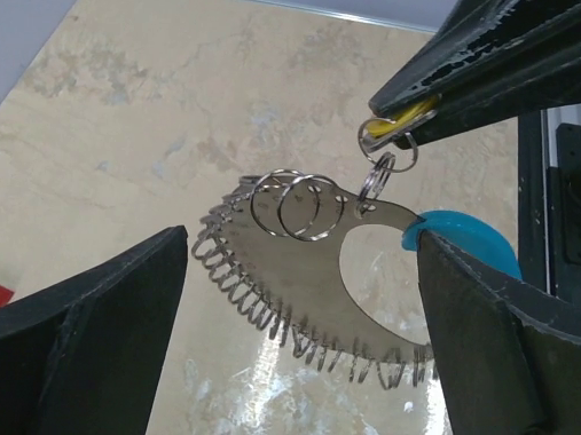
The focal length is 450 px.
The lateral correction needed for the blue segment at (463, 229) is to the right.
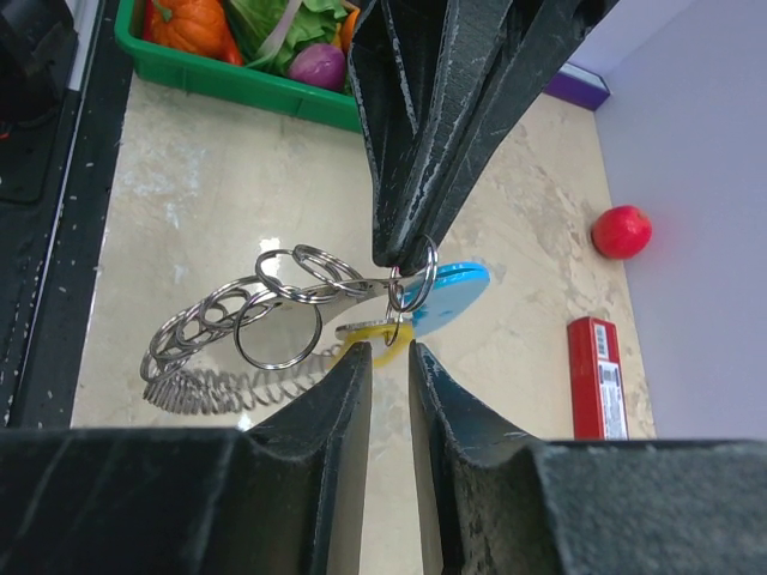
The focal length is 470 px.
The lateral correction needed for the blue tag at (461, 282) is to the right.
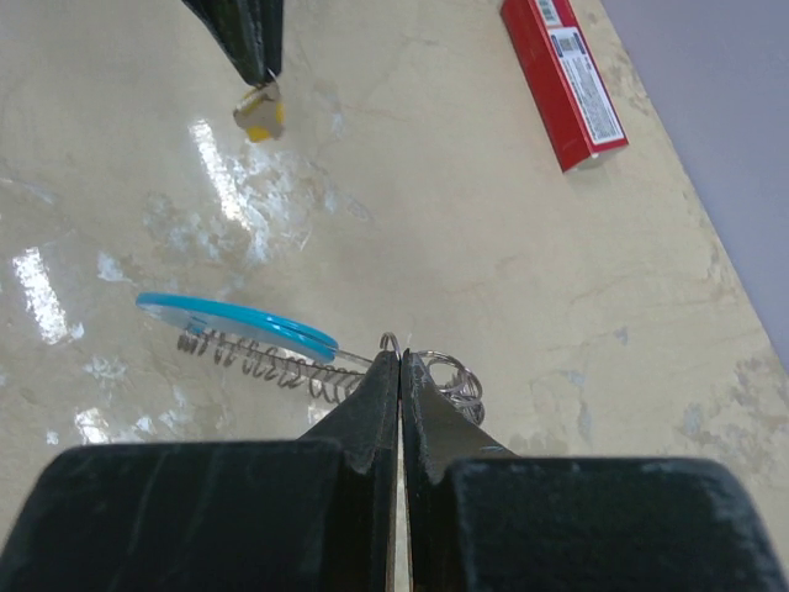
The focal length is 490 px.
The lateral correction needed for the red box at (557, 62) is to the right.
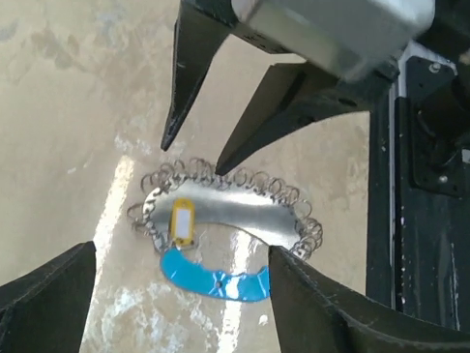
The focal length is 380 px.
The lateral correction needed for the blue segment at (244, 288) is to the right.
